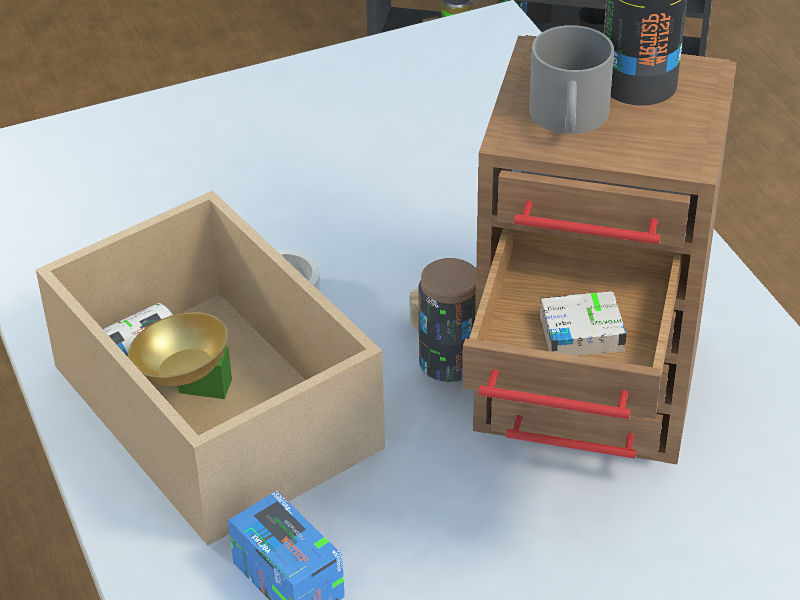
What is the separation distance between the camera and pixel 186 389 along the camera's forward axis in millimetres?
2264

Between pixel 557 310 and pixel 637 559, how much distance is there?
0.335 metres

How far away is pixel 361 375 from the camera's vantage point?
2.087m

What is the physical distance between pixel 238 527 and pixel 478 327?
1.223 feet

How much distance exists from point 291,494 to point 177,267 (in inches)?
14.96

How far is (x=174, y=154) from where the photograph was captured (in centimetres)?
265.0

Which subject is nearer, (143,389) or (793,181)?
(143,389)

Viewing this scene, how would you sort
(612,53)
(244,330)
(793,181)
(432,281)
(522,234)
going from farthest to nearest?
1. (793,181)
2. (244,330)
3. (432,281)
4. (522,234)
5. (612,53)

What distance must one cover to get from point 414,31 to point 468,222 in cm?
49.5

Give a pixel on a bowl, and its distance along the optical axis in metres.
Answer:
[179,348], 2.237 metres

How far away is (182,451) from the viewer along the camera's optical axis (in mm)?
2015

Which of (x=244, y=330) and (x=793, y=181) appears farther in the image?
(x=793, y=181)

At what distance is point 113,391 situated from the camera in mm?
2143

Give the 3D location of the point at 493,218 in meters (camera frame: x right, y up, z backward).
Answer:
(0.105, 0.092, -1.981)

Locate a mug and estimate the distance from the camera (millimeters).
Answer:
(571, 90), 1883 millimeters

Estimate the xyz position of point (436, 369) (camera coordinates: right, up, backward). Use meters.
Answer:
(0.047, -0.089, -2.267)

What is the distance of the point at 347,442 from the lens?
2.144m

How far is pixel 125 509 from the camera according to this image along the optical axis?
2.132 m

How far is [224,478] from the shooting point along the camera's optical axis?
2.037m
